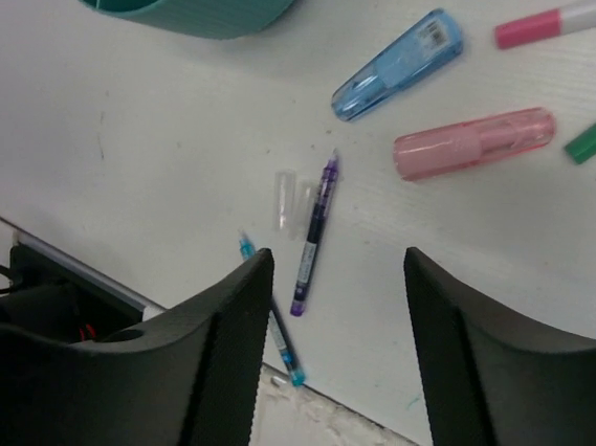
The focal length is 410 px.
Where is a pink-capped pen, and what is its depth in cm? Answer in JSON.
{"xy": [576, 17], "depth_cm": 19.6}
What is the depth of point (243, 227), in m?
0.311
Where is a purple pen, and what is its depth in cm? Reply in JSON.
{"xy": [314, 221], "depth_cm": 27.6}
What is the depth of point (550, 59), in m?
0.209
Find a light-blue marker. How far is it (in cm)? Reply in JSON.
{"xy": [398, 64], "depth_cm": 23.0}
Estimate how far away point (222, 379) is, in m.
0.088
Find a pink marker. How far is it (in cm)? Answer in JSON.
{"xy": [473, 143], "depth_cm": 22.0}
